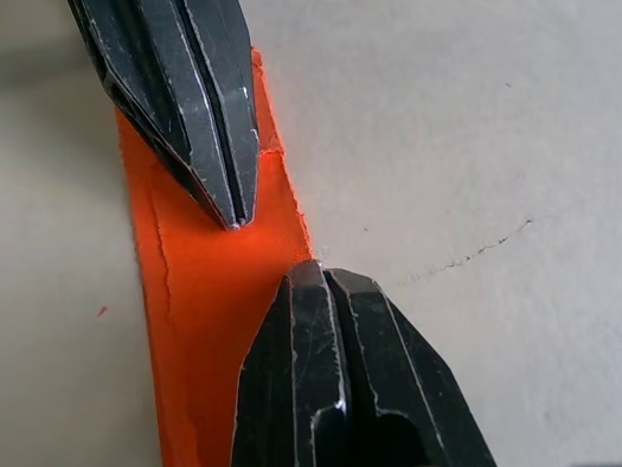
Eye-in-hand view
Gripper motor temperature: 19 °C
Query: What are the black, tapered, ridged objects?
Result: gripper fingers
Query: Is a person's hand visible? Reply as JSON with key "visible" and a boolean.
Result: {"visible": false}
Query: Checking: how far is the spot near (181, 299) from my camera right now? Tell me briefly.
Result: It's roughly 10.0 cm from the lens.
Query: Estimate the extra distance from the camera to the surface at (513, 126) compared with the surface at (133, 231). Tell me briefly.
Result: 3.0 cm farther.
Query: Find the distance between the surface at (408, 375) and the camera. Tell me briefly.
Result: 6.5 cm from the camera.
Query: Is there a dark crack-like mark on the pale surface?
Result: yes
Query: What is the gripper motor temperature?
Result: 19 °C
